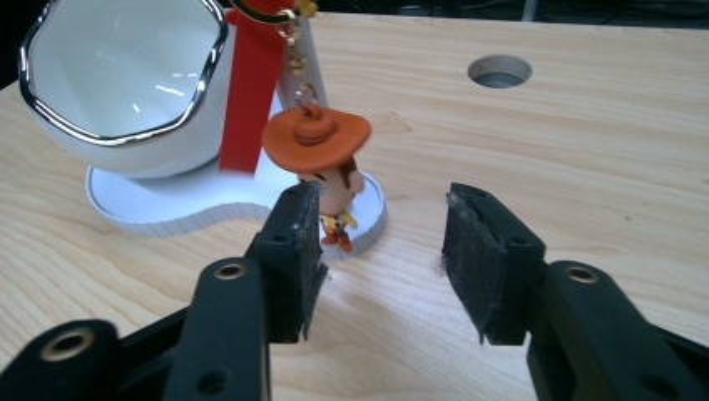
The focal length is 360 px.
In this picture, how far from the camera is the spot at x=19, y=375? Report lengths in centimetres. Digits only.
4.9
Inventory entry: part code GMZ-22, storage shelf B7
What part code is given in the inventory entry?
GMZ-22
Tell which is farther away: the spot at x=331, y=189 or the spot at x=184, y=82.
spot at x=184, y=82
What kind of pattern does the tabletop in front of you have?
Wood grain.
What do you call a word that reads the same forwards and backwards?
A word that reads the same in both directions is called a palindrome.
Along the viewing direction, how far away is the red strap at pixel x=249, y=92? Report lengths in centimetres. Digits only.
13.5
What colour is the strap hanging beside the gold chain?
Red.
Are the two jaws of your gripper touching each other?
No, they are apart.
